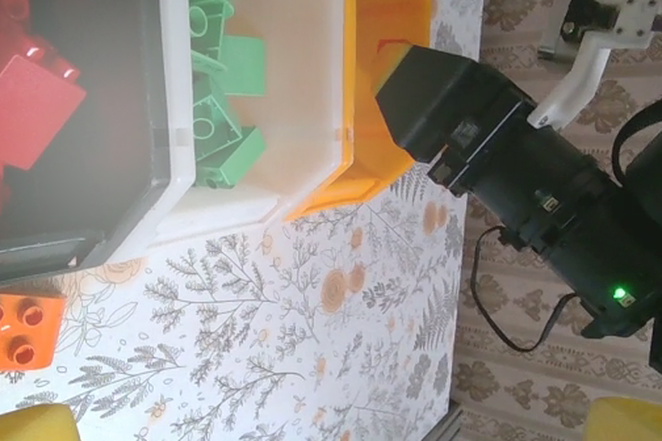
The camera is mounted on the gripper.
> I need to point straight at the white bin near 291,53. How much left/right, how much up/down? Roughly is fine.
0.02 m to the left and 0.04 m up.
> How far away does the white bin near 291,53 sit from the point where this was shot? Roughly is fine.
0.28 m.
